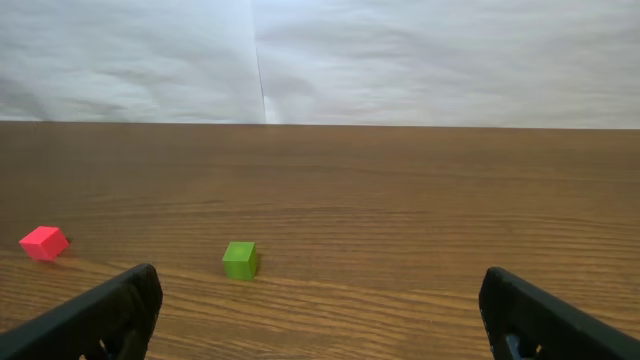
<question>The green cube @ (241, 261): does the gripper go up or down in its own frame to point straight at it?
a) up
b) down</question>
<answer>b</answer>
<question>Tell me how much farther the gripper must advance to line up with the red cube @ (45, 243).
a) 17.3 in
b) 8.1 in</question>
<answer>b</answer>
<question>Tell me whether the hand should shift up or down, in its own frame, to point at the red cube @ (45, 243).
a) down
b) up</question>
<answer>a</answer>
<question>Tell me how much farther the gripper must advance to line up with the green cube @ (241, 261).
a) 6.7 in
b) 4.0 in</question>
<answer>a</answer>
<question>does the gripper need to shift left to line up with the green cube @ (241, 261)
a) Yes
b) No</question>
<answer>a</answer>
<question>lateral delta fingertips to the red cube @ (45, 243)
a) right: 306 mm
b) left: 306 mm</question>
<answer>b</answer>
